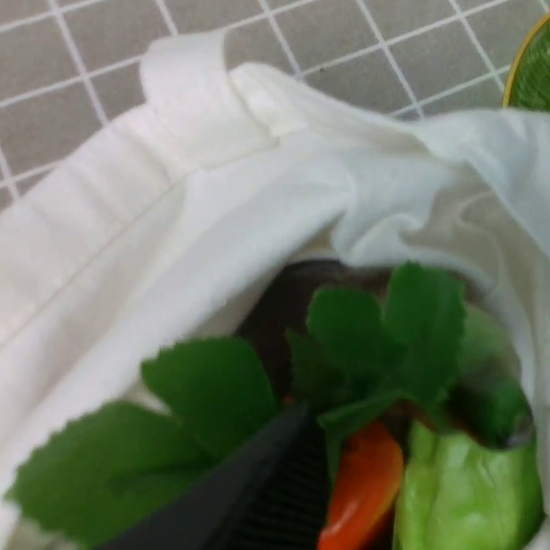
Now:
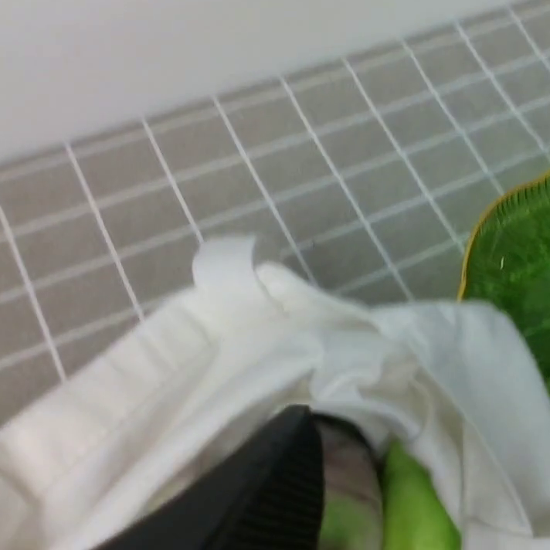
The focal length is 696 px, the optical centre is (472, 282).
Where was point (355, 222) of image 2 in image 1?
[372, 45]
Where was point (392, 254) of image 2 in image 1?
[417, 88]
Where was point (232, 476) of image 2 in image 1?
on the gripper
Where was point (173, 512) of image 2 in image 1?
on the gripper
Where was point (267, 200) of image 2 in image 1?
[267, 13]
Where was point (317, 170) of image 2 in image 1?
out of view
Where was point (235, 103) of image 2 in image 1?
out of view
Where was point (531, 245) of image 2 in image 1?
out of view
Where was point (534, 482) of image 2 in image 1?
out of view
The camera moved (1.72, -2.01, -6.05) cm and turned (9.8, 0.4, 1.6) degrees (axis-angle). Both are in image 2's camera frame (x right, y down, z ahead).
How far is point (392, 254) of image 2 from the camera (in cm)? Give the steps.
Same point in image 1: (417, 88)
Lens distortion: small
Corrected for the turn = (417, 88) rotated by (-9.8, -0.4, -1.6) degrees = (410, 213)
Shift in y = 213 - 254 = -41 px
Pixels from centre = 213 - 282 = -69 px
Depth = (focal length × move down - pixels from centre × move ahead) / shift = (696 × (-2.01) - (-69) × (-6.05)) / (-41) = (-1398.96 - 417.45) / (-41) = -1816.41 / (-41) = 44.3 cm
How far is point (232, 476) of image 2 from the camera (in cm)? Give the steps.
Same point in image 1: it moves with the camera, so can't triangulate
Depth by eye ≈ 8.9 cm
